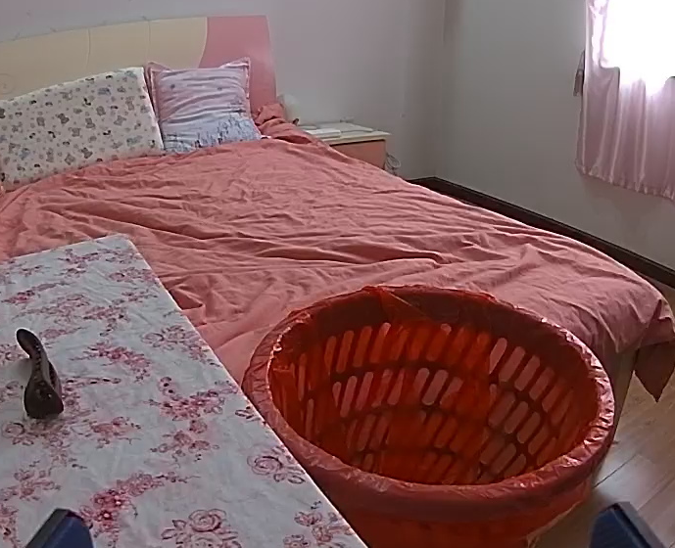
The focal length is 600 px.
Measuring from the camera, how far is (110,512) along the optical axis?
0.294 m

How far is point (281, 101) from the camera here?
109.00 inches

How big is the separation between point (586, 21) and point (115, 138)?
6.860 ft

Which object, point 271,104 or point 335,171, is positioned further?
point 271,104

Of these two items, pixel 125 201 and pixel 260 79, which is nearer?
pixel 125 201

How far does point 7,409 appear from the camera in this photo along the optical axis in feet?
1.228

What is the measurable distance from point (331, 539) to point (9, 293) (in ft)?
1.458

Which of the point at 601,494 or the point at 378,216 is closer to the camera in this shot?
the point at 601,494

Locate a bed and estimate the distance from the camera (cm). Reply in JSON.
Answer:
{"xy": [309, 232], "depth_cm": 150.6}

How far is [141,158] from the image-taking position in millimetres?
2194

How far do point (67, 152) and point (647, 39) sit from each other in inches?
94.41

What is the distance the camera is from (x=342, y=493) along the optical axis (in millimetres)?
335

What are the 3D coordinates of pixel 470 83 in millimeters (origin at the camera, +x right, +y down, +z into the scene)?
(733, -1078, 3206)

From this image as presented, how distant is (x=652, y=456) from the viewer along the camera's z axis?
1406 mm

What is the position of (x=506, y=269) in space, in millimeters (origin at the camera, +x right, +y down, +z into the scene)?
(350, -14, 1218)

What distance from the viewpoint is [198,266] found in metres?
1.265

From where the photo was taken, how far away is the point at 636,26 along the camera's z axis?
7.410 ft

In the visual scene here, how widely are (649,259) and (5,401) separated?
106.79 inches
